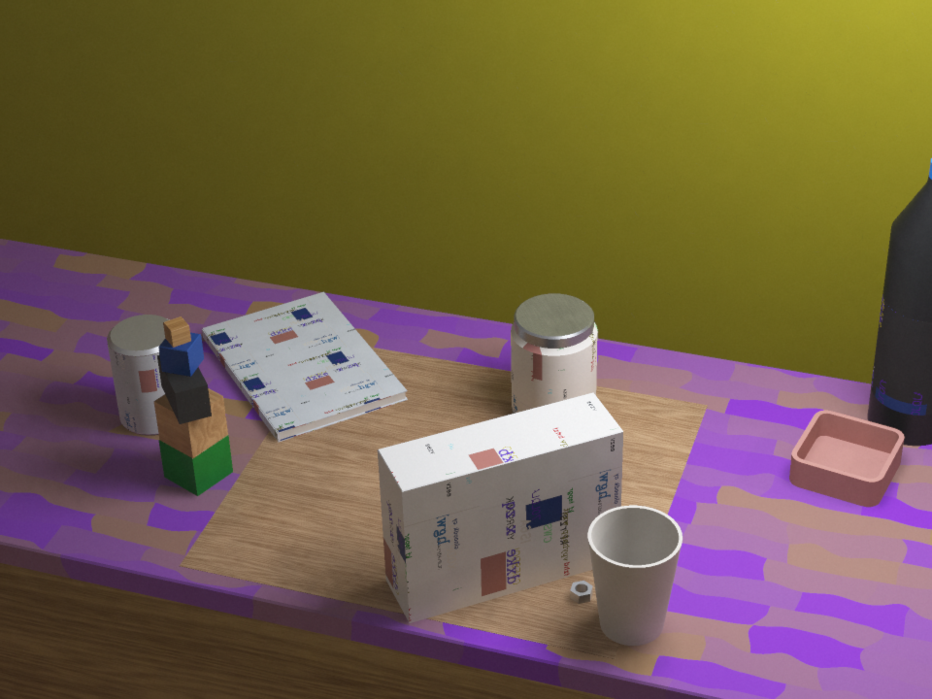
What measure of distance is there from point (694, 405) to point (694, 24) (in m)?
0.445

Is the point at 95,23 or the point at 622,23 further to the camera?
the point at 95,23

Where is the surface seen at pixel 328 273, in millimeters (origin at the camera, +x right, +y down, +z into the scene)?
(-184, -102, 2468)

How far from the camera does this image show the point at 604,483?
1708mm

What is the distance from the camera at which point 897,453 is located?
1.854 metres

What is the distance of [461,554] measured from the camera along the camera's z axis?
168.8 cm

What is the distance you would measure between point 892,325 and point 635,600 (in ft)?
1.392

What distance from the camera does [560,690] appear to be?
99.41 inches

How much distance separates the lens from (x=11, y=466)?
6.291 ft

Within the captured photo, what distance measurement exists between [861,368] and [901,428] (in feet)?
1.278

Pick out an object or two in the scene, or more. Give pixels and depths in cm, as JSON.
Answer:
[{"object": "nut", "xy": [579, 589], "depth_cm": 173.9}, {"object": "tray", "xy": [847, 458], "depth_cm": 188.9}]

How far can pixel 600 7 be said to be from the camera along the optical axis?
2.120m

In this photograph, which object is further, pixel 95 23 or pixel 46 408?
pixel 95 23

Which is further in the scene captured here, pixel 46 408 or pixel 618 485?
pixel 46 408

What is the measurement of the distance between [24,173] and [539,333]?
3.215 feet

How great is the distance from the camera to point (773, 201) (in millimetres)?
2190

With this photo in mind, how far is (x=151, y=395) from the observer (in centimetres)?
192.0

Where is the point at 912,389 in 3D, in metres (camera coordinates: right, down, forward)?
(0.452, 0.041, 1.869)
